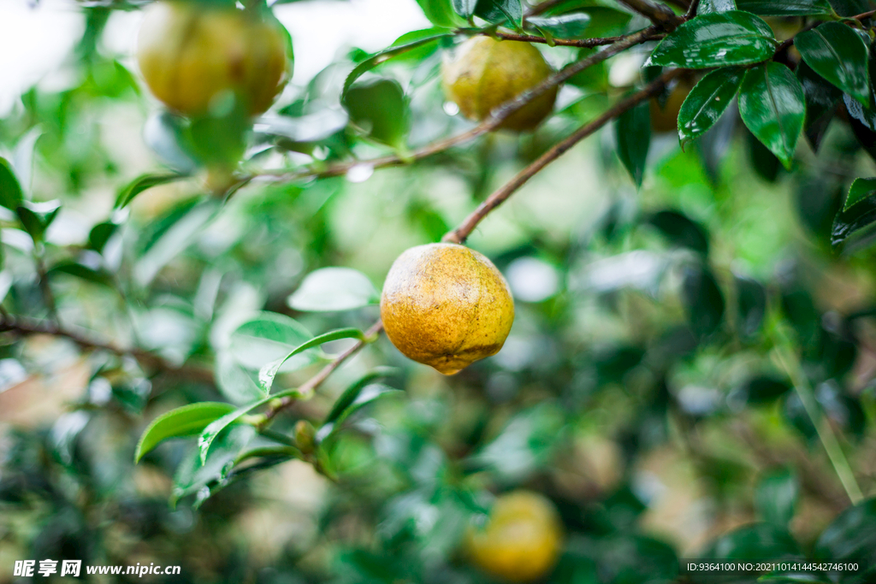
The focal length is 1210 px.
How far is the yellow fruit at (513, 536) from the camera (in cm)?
49.6
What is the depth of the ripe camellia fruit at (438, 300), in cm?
31.8
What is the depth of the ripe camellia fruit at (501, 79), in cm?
35.8
